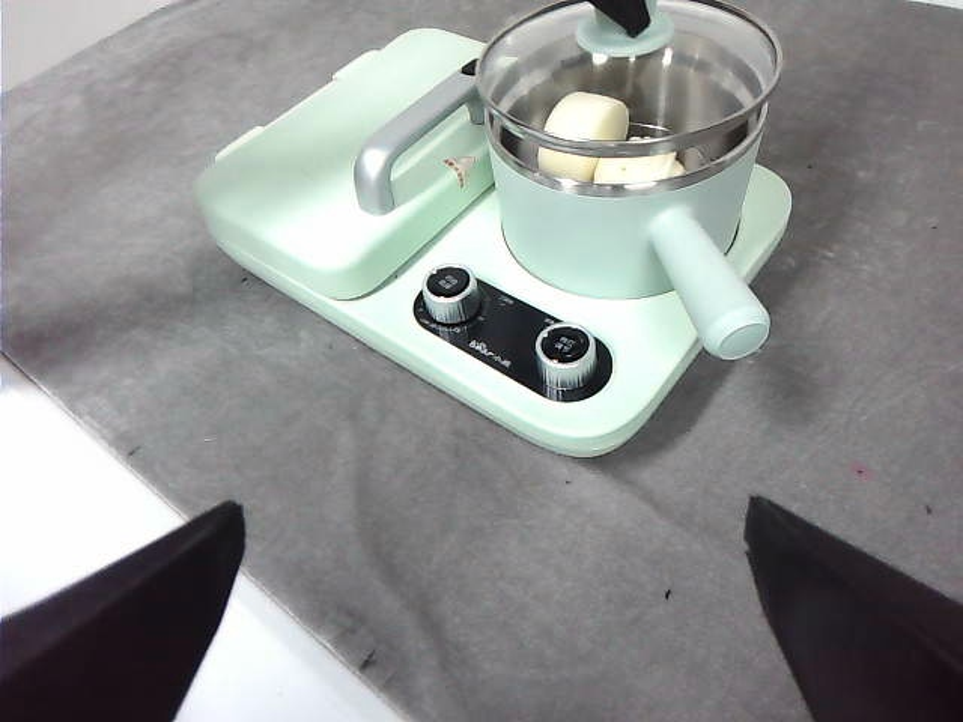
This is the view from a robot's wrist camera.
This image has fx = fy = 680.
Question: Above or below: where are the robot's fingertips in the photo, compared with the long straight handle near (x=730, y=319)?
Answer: below

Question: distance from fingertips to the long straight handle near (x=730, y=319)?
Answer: roughly 8.6 in

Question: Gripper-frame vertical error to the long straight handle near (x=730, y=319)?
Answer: down: 0.9 in

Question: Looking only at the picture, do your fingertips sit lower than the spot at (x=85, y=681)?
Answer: no

